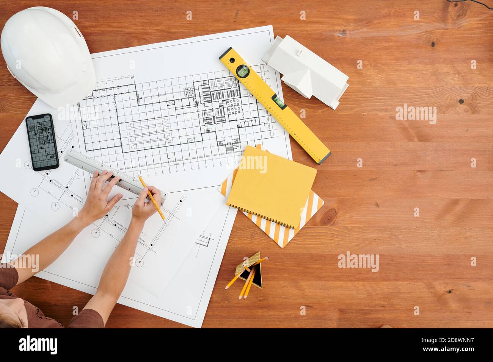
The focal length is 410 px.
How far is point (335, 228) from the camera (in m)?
1.100
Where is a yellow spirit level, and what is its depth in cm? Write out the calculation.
Pixel: (275, 105)
Opposite edges: (225, 52), (324, 159)
Size in pixels = √((324 − 225)² + (159 − 52)²) = 146 px
Actual size ≈ 39.0 cm
Distance = focal length × actual size / size in pixels = 410 × 39.0 / 146 = 109.5 cm
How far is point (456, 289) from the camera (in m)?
1.099
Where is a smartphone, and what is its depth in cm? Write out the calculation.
Pixel: (42, 142)
Opposite edges: (38, 115), (46, 169)
Size in pixels = √((46 − 38)² + (169 − 115)²) = 55 px
Actual size ≈ 14.8 cm
Distance = focal length × actual size / size in pixels = 410 × 14.8 / 55 = 110.3 cm
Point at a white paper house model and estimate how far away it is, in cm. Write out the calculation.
Pixel: (306, 71)
Opposite edges: (270, 46), (341, 95)
Size in pixels = √((341 − 270)² + (95 − 46)²) = 86 px
Actual size ≈ 22.3 cm
Distance = focal length × actual size / size in pixels = 410 × 22.3 / 86 = 106.3 cm
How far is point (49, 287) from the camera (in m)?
1.100
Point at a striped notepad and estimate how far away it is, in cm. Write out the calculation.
Pixel: (272, 226)
Opposite edges: (218, 188), (303, 225)
Size in pixels = √((303 − 218)² + (225 − 188)²) = 93 px
Actual size ≈ 25.0 cm
Distance = focal length × actual size / size in pixels = 410 × 25.0 / 93 = 110.2 cm
